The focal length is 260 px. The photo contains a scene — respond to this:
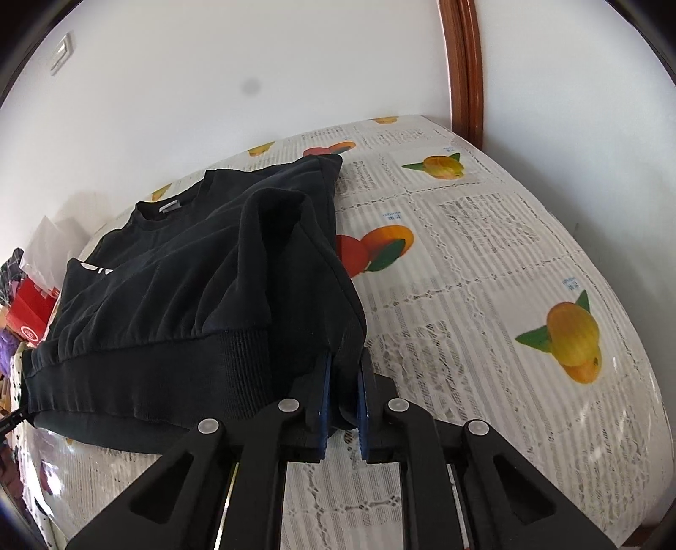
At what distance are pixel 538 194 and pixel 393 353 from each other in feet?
1.372

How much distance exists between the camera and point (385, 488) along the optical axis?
110 mm

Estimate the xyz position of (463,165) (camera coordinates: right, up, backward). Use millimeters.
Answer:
(155, 160, -284)

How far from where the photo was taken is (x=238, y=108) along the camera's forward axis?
15.58 inches

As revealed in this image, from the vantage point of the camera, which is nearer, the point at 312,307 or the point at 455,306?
the point at 312,307

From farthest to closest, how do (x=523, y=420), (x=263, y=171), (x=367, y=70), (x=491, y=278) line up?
(x=367, y=70) → (x=263, y=171) → (x=491, y=278) → (x=523, y=420)

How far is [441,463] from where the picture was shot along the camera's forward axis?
2.03 inches

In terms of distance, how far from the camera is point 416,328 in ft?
0.548

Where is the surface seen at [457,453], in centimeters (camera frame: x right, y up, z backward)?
(3.3, -4.8, -6.0)

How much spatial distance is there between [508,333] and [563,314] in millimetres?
56

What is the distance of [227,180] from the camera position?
12.37 inches

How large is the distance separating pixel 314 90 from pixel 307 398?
52.9 cm

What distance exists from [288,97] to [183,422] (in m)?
0.533

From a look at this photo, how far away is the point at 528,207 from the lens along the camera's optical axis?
219mm

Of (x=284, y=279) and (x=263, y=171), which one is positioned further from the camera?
(x=263, y=171)

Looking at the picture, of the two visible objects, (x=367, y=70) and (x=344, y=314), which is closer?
(x=344, y=314)

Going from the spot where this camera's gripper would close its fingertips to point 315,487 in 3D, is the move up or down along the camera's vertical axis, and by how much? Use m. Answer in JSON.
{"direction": "down", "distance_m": 0.075}

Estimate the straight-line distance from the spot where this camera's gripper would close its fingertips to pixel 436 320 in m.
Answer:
0.074

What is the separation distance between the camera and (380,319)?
176 mm

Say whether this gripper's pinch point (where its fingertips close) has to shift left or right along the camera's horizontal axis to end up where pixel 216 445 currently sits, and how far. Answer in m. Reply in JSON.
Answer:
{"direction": "left", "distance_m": 0.036}

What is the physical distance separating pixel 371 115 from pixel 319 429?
55.6cm

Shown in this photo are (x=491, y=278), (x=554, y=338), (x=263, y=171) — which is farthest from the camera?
(x=263, y=171)

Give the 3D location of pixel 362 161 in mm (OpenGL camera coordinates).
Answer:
(25, 172, -323)

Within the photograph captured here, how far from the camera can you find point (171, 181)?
47.1cm

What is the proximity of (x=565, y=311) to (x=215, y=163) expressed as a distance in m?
0.622

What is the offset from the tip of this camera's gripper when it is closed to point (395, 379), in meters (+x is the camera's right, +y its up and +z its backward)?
(0.030, -0.018, -0.020)

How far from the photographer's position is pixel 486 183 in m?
0.252
